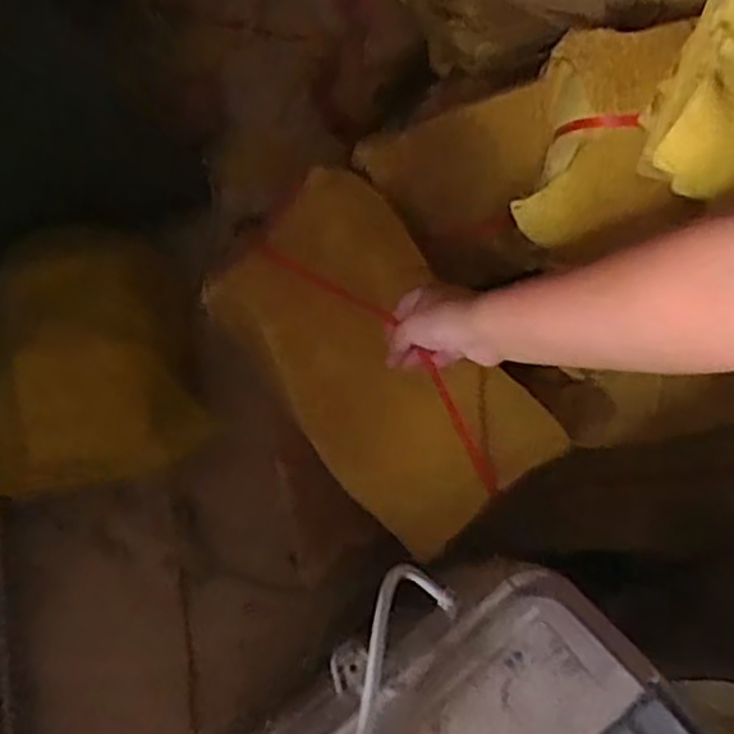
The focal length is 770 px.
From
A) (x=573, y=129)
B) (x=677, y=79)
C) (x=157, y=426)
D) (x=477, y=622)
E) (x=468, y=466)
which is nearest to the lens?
(x=477, y=622)

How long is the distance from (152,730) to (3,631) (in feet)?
0.886

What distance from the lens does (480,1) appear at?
2.812 ft

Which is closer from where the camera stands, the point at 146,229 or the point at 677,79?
the point at 677,79

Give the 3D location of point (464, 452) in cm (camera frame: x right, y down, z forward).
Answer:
(9.5, 8.2, 74.9)

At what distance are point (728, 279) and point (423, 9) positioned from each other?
0.639 m

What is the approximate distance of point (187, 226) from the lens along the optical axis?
1.307m

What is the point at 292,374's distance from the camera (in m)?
0.741

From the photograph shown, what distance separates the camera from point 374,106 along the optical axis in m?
1.223

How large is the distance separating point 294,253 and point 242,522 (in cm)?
55.3

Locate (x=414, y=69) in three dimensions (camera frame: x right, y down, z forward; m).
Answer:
(0.067, -0.418, 1.088)

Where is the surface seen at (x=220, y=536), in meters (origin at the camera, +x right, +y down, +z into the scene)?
(-0.230, 0.267, 1.217)

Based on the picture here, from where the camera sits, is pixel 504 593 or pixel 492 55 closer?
pixel 504 593

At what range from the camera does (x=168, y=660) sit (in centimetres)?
121.3

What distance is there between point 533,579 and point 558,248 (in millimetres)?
348

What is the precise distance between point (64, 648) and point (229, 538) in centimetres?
29.9

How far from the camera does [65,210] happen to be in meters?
1.220

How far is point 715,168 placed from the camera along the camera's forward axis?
0.506 m

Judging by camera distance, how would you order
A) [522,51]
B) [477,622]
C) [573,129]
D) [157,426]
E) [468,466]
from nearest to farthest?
[477,622], [573,129], [468,466], [522,51], [157,426]

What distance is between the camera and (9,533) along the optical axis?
1.200 meters

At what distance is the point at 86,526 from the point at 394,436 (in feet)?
2.258

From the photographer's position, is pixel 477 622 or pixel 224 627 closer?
pixel 477 622

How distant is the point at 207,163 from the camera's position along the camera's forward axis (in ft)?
4.399
